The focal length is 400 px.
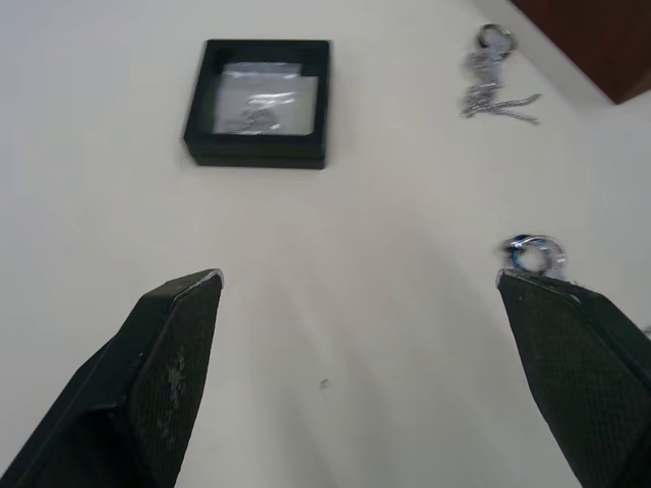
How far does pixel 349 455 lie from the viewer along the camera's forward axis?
14.8 centimetres

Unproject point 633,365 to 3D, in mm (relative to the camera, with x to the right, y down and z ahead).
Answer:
(47, 19, 60)

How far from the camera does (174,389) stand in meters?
0.069

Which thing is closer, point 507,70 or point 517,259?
point 517,259

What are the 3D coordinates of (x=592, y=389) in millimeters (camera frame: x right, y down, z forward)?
(45, 25, 67)

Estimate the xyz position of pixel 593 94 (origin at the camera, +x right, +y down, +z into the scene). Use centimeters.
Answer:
(14.5, -8.0, 21.5)

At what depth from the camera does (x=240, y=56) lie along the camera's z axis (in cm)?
21.9

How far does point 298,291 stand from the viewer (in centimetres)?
17.6

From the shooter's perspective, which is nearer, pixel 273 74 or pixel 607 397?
pixel 607 397

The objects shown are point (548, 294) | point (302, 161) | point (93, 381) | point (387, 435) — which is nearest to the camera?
point (93, 381)

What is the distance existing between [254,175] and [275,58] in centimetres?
6.9

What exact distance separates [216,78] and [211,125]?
29 mm

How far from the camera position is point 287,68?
0.222m

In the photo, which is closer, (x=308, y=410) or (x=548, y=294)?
(x=548, y=294)

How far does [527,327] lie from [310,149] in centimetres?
13.2

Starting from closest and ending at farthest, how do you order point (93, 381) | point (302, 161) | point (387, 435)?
point (93, 381)
point (387, 435)
point (302, 161)

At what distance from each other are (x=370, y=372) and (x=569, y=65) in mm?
202

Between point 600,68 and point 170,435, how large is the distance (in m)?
0.249

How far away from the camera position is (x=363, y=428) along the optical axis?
0.152m

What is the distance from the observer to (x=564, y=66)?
223 millimetres

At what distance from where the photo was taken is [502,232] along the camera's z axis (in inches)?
7.24

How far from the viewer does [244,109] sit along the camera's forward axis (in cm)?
21.8
